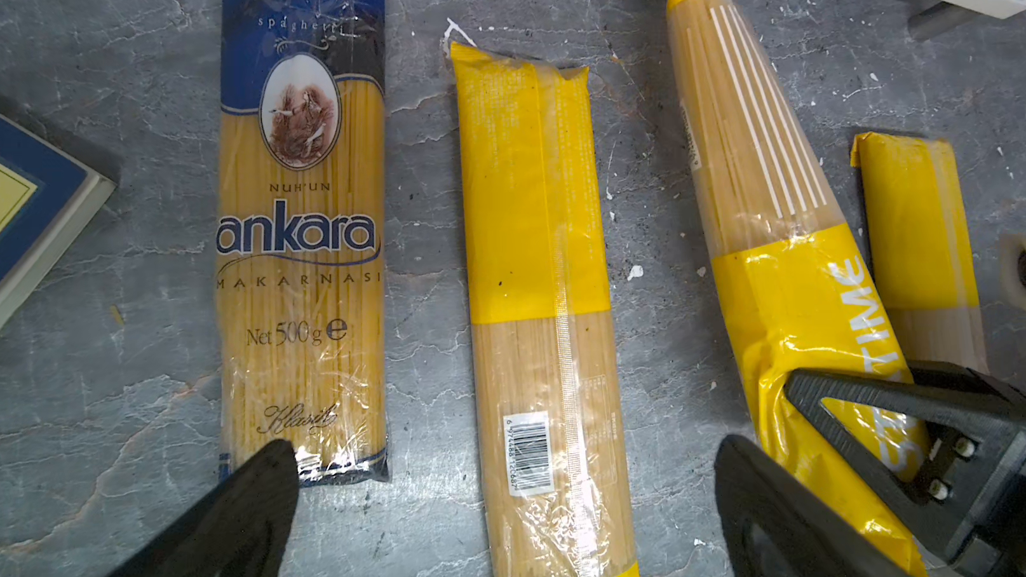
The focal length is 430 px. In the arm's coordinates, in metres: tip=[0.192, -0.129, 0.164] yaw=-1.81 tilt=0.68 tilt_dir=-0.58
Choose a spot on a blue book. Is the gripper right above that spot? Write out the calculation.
Blue book: at (11, 194)
Where the gripper would land: (433, 371)
Gap right in the picture ≈ -0.188 m
Gap up in the picture ≈ 0.081 m
Picture right, in the arm's axes = (cos(yaw), sin(yaw)) = (cos(-1.81), sin(-1.81)) = (-0.237, -0.972)
Picture up, in the arm's axes = (-sin(yaw), cos(yaw)) = (0.972, -0.237)
Move = gap right × picture right + gap up × picture up = -0.188 × (-0.237, -0.972) + 0.081 × (0.972, -0.237) = (0.123, 0.164) m
Target = tip + move = (0.192, -0.129) + (0.123, 0.164) = (0.315, 0.035) m
Length of the move = √(0.123² + 0.164²) = 0.205 m
Lined up (within 0.02 m)? 0.205 ≥ 0.02, so no
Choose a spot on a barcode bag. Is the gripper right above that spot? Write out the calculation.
Barcode bag: at (554, 464)
Where the gripper would land: (433, 371)
Gap right in the picture ≈ 0.062 m
Gap up in the picture ≈ -0.045 m
Picture right, in the arm's axes = (cos(yaw), sin(yaw)) = (cos(-1.81), sin(-1.81)) = (-0.237, -0.972)
Picture up, in the arm's axes = (-sin(yaw), cos(yaw)) = (0.972, -0.237)
Move = gap right × picture right + gap up × picture up = 0.062 × (-0.237, -0.972) + (-0.045) × (0.972, -0.237) = (-0.058, -0.050) m
Target = tip + move = (0.192, -0.129) + (-0.058, -0.050) = (0.134, -0.179) m
Length of the move = √((-0.058)² + (-0.050)²) = 0.077 m
Lined up (within 0.02 m)? 0.077 ≥ 0.02, so no
